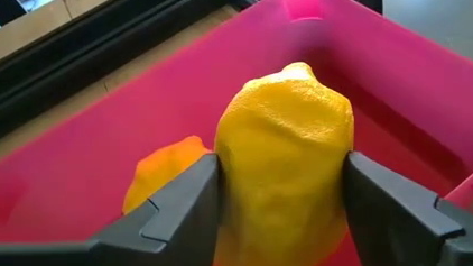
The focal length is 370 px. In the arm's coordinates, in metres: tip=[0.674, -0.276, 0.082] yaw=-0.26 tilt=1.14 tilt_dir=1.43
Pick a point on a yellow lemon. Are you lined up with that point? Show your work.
Yellow lemon: pixel (287, 146)
Spot straight below the gripper: (288, 168)
Offset right in the picture ≈ 0.001 m
Offset up in the picture ≈ -0.001 m
Picture right, in the arm's axes = (cos(yaw), sin(yaw)) = (cos(-0.26), sin(-0.26)) = (0.966, -0.257)
Picture up, in the arm's axes = (-sin(yaw), cos(yaw)) = (0.257, 0.966)
Move = offset right · picture right + offset up · picture up = 0.001 · (0.966, -0.257) + (-0.001) · (0.257, 0.966) = (0.001, -0.001) m
Goal = tip + move = (0.674, -0.276) + (0.001, -0.001) = (0.675, -0.277) m
Length of the move = √(0.001² + (-0.001)²) = 0.001 m
Lined up (within 0.02 m)? 0.001 < 0.02, so yes
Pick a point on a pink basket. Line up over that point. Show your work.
Pink basket: pixel (426, 82)
Spot straight below the gripper: (288, 168)
Offset right in the picture ≈ 0.055 m
Offset up in the picture ≈ 0.046 m
Picture right, in the arm's axes = (cos(yaw), sin(yaw)) = (cos(-0.26), sin(-0.26)) = (0.966, -0.257)
Picture up, in the arm's axes = (-sin(yaw), cos(yaw)) = (0.257, 0.966)
Move = offset right · picture right + offset up · picture up = 0.055 · (0.966, -0.257) + 0.046 · (0.257, 0.966) = (0.065, 0.030) m
Goal = tip + move = (0.674, -0.276) + (0.065, 0.030) = (0.739, -0.246) m
Length of the move = √(0.065² + 0.030²) = 0.072 m
Lined up already (within 0.02 m)? 0.072 ≥ 0.02, so no
